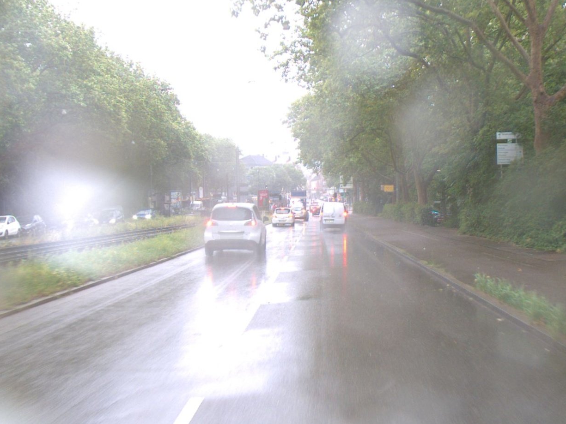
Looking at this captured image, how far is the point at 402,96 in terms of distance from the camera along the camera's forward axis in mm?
45413

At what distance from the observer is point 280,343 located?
27.7ft

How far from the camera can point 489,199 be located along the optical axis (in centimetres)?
3177

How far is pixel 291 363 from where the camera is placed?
24.2 ft

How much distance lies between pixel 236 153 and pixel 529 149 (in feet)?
97.1

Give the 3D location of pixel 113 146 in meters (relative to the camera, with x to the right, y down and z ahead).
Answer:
(-14.12, -5.28, 64.20)

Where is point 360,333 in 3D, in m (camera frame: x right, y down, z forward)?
(0.94, 1.41, 9.07)

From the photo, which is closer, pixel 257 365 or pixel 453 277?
pixel 257 365

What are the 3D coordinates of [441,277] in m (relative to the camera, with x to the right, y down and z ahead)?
(3.43, 1.36, 15.93)

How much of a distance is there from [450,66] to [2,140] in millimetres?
38729

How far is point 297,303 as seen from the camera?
11.9 meters

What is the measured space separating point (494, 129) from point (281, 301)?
62.4 feet

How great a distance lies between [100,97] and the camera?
202 ft

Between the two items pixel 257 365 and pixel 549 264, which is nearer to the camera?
pixel 257 365

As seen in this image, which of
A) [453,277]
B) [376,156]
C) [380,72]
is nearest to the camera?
[453,277]

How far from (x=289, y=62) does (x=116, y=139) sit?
19.7 meters

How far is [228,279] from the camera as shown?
23.4m

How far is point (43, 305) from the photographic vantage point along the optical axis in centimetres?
1228

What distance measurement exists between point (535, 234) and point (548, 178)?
311 centimetres

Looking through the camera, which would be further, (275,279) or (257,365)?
(275,279)

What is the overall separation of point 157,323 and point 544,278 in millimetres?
7611

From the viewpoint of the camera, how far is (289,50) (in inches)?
1987

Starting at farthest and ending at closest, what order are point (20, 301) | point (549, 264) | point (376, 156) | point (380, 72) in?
1. point (376, 156)
2. point (380, 72)
3. point (549, 264)
4. point (20, 301)
